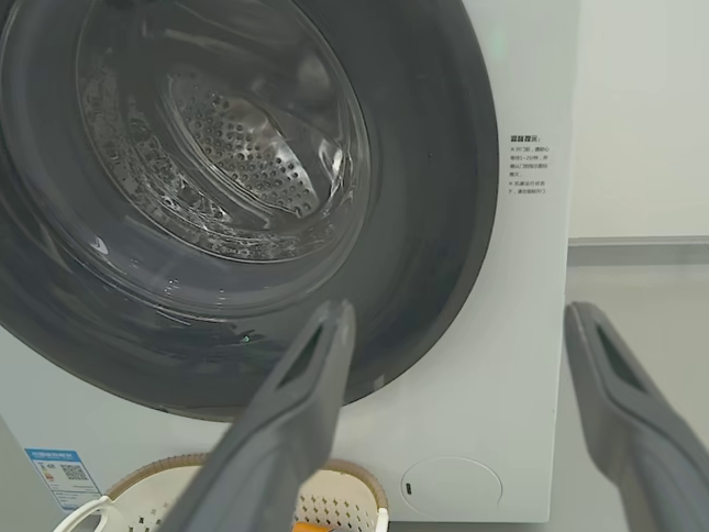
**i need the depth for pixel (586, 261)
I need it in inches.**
About 43.8in from the camera.

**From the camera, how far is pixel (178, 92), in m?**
About 0.451m.

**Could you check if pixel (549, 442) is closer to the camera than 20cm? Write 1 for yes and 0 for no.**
0

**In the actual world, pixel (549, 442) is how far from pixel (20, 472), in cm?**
Looks like 72.5cm.

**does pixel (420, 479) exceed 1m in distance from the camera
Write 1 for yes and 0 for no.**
0

